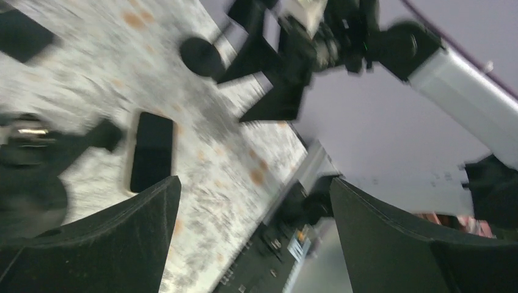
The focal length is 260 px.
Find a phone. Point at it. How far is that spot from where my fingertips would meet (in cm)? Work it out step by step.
Where the fingertips would meet: at (256, 182), depth ≈ 14.9 cm
Phone: at (151, 135), depth ≈ 43.2 cm
Ahead = object depth - fingertip depth = 43.2 - 14.9 = 28.3 cm
Right of the fingertips ≈ -17.7 cm
Down from the fingertips ≈ -4.1 cm
Straight-line distance = √(ahead² + right² + down²) = √(28.3² + (-17.7)² + (-4.1)²) = 33.6 cm
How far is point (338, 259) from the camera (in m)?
0.661
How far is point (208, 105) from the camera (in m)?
0.567
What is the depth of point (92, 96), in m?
0.402
